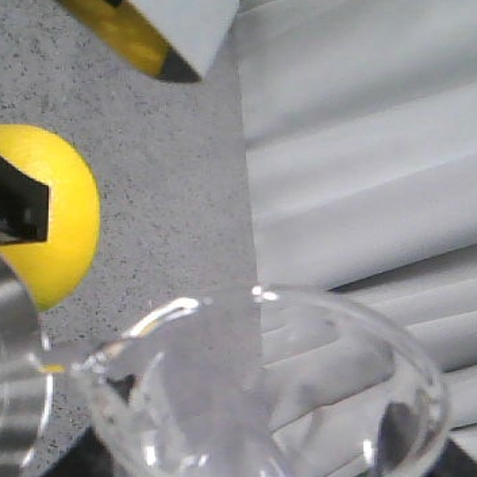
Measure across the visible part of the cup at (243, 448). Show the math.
True size: about 4.7 cm
Endpoints: (110, 448), (441, 448)
Apparent size = 441 - 110 = 331 px
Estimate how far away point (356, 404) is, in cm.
11.6
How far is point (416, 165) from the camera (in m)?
0.65
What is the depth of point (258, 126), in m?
0.74
